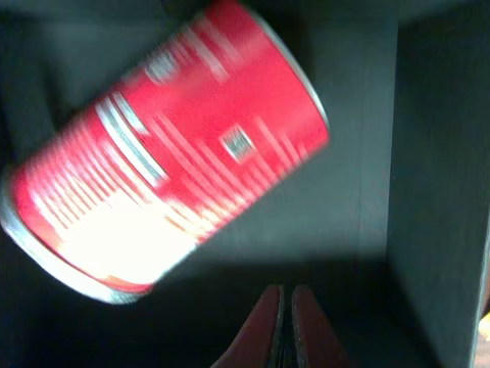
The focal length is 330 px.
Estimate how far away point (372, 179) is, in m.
0.195
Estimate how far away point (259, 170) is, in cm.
11.1
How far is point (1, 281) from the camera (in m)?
0.135
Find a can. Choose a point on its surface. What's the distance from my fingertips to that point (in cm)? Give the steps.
Where the fingertips would meet: pixel (282, 302), depth ≈ 9.5 cm
Can: pixel (205, 126), depth ≈ 10.1 cm
Ahead = object depth - fingertip depth = 10.1 - 9.5 = 0.6 cm
Right of the fingertips ≈ -2.3 cm
Down from the fingertips ≈ -5.1 cm
Distance = sqrt(ahead^2 + right^2 + down^2) = sqrt(0.6^2 + (-2.3)^2 + (-5.1)^2) = 5.6 cm
